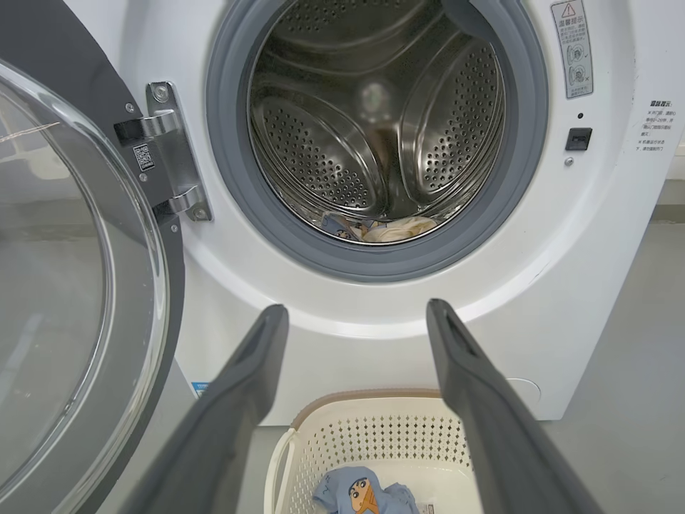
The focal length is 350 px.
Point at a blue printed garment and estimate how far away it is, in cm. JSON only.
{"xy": [350, 493], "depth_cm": 42.2}
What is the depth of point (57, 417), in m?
0.231
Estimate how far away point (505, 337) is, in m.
0.438
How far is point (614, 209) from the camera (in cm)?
34.8
